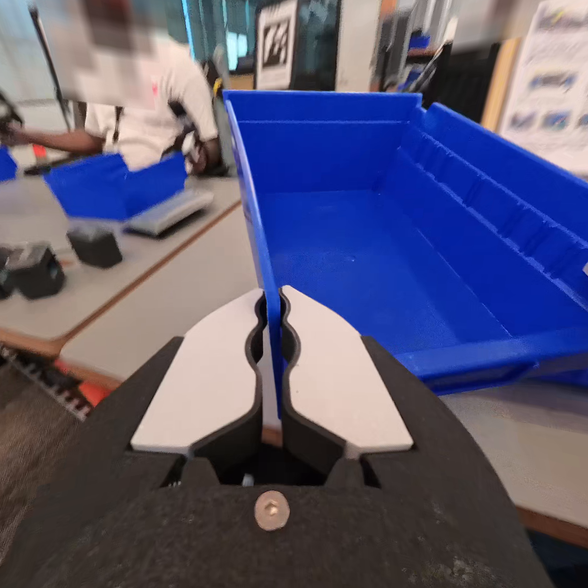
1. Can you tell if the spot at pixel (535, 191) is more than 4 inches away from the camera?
yes
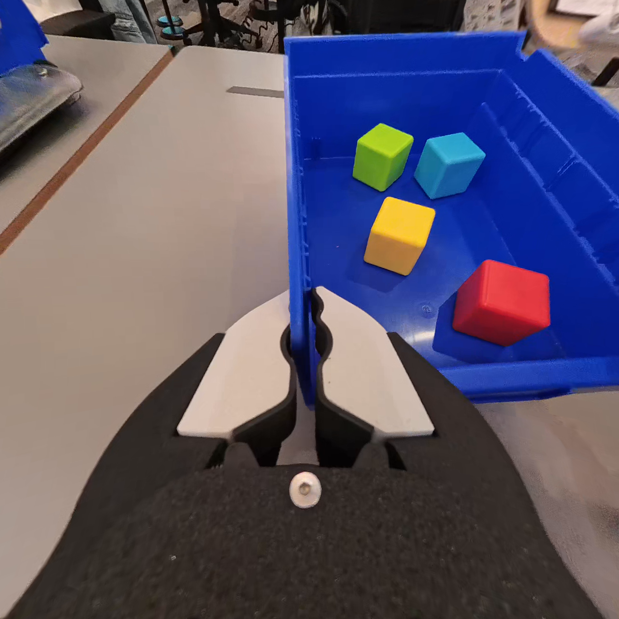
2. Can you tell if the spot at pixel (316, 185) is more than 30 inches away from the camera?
no
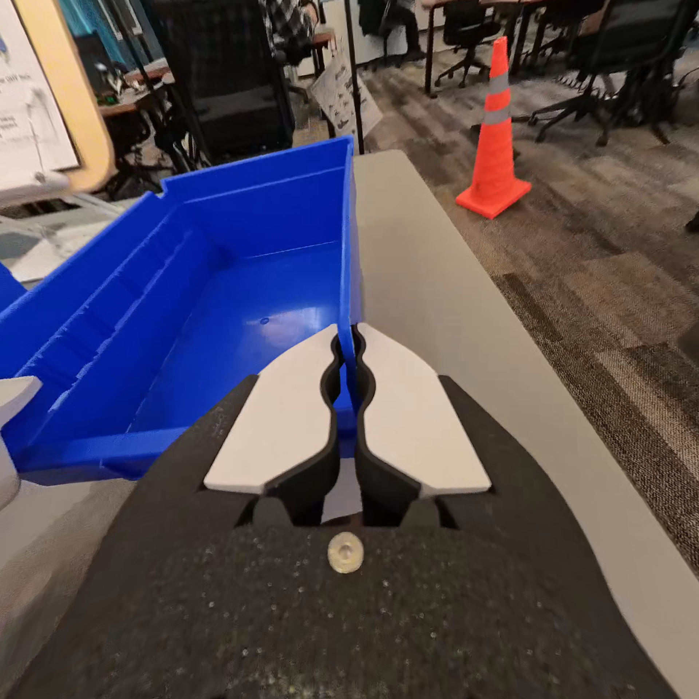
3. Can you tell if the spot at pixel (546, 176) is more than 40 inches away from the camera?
yes
